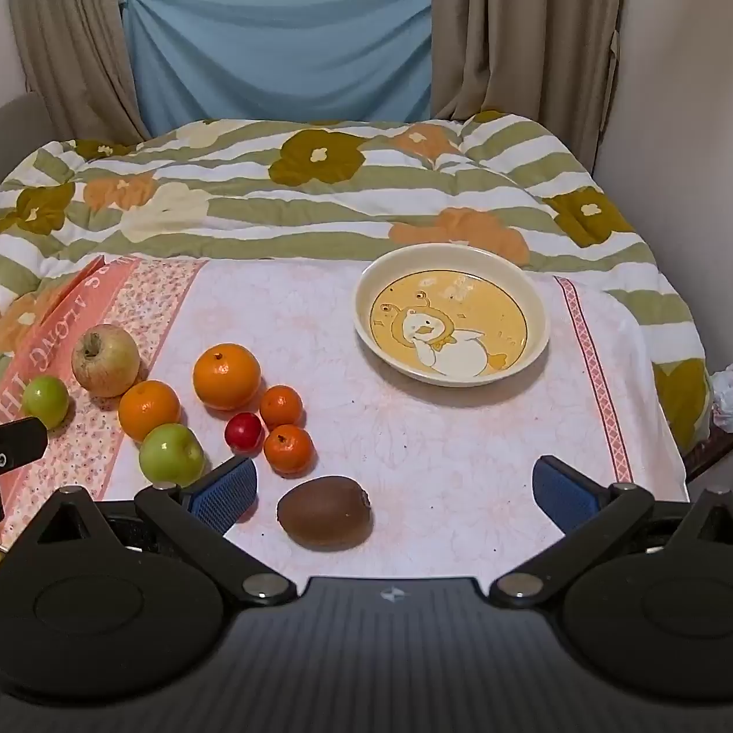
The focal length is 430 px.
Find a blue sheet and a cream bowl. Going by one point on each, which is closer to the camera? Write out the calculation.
Blue sheet: pixel (205, 58), depth ≈ 122.0 cm
Cream bowl: pixel (421, 257), depth ≈ 48.6 cm
Compare the depths: 48.6 < 122.0
Closer: cream bowl
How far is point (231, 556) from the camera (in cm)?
6.3
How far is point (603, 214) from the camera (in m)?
0.89
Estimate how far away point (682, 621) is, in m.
0.04
